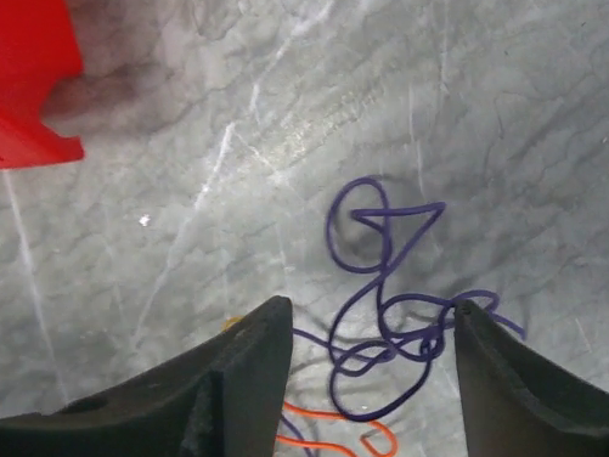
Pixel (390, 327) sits 17 cm from the camera.
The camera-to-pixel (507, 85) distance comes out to 14 cm.
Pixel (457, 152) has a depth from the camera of 15 cm.
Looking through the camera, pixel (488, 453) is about 9 cm away.
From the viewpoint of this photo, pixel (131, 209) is 19 cm away.
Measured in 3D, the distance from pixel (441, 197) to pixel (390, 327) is 5 cm.
